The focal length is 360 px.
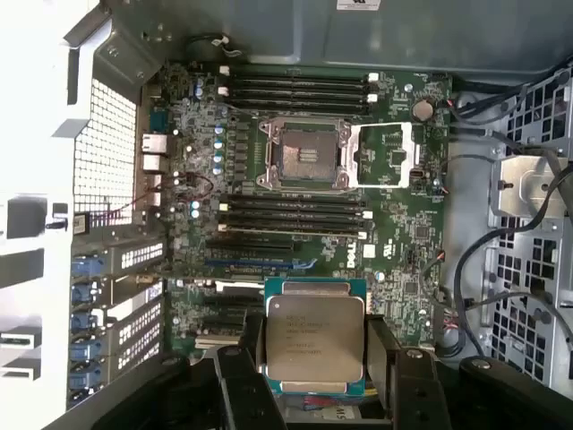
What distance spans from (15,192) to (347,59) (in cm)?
39.1

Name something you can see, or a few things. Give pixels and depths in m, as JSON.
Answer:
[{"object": "cpu", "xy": [313, 348], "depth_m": 0.155}, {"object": "green board", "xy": [395, 233], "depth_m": 0.368}]

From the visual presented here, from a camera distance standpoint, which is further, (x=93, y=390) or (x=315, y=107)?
(x=315, y=107)

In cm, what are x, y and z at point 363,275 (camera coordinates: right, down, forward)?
(8.0, 5.8, 36.9)

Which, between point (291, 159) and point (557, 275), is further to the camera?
point (291, 159)

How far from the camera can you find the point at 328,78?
361 mm

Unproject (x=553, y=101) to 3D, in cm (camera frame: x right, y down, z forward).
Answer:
(23.0, -10.1, 30.1)

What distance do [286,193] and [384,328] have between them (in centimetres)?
23.6

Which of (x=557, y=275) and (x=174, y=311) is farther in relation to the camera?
(x=174, y=311)

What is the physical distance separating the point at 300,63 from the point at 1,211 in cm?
33.6

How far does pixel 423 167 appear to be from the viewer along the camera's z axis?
0.364m

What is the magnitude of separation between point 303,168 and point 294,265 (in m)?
0.100

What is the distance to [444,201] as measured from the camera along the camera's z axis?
36.7 centimetres

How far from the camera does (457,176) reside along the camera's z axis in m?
0.380

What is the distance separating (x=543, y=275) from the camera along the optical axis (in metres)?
0.304

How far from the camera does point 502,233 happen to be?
34.2 centimetres

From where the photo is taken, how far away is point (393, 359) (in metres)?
0.120

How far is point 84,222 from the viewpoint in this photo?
0.239 m
